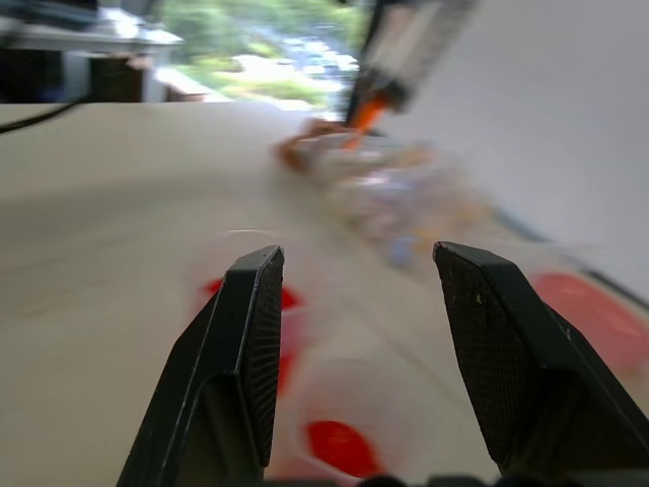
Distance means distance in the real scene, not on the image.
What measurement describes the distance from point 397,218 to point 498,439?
0.440 m

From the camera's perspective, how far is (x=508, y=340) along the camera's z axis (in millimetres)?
65

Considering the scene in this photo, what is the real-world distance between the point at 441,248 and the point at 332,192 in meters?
0.456

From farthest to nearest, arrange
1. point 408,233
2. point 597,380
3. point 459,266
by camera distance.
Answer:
point 408,233, point 459,266, point 597,380

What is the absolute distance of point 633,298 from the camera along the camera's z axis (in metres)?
0.572

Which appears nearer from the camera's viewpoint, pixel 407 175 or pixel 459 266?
pixel 459 266

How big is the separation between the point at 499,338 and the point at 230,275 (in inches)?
1.94

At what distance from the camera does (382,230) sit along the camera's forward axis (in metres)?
0.484

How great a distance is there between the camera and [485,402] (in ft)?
0.245

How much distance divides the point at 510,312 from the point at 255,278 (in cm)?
4.5

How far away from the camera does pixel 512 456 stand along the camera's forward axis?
0.221 feet

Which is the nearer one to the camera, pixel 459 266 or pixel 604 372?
pixel 604 372

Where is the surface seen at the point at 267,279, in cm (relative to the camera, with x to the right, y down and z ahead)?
(-1.0, 0.7, 8.0)

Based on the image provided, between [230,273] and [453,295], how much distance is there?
4.9cm

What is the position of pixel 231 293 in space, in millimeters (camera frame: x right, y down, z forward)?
(-16, 9, 72)

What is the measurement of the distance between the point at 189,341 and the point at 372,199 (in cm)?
46.7

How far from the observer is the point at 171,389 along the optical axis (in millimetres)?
58

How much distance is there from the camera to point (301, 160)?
59.9 cm

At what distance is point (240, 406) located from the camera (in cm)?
6.3

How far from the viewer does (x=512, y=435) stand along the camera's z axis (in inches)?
2.60

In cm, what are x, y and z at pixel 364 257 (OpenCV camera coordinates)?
(5.6, 1.7, 49.3)

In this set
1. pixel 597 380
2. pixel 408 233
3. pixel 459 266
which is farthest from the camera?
pixel 408 233

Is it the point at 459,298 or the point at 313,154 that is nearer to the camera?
the point at 459,298
